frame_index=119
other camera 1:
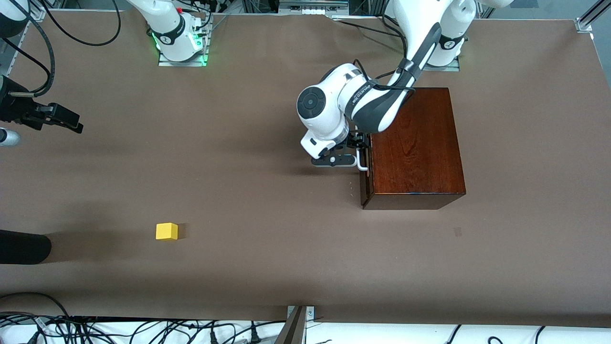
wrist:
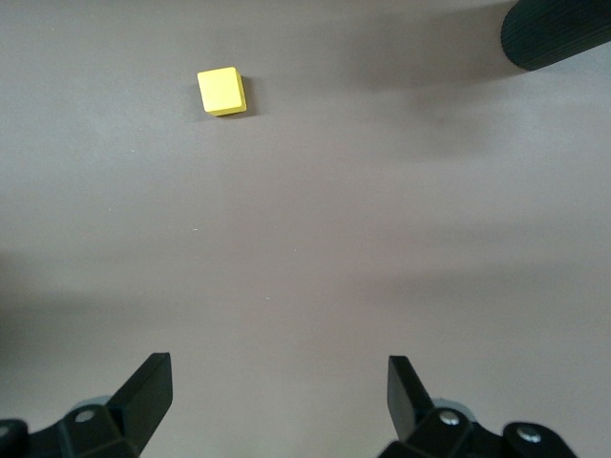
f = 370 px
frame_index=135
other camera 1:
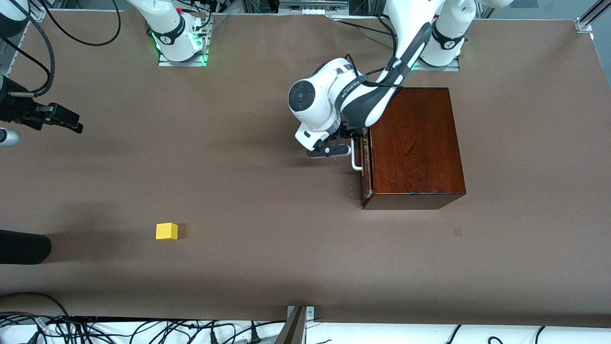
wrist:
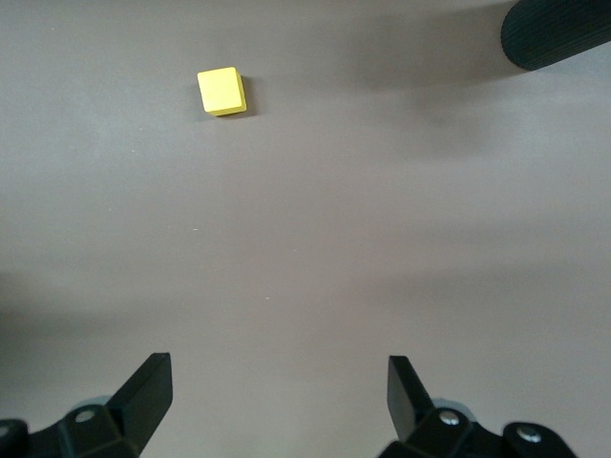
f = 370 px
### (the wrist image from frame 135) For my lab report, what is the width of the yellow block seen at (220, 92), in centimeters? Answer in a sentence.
The span of the yellow block seen at (220, 92) from edge to edge is 5.5 cm.

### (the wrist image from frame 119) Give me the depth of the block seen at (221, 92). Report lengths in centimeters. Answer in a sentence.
The picture puts the block seen at (221, 92) at a depth of 47.1 cm.

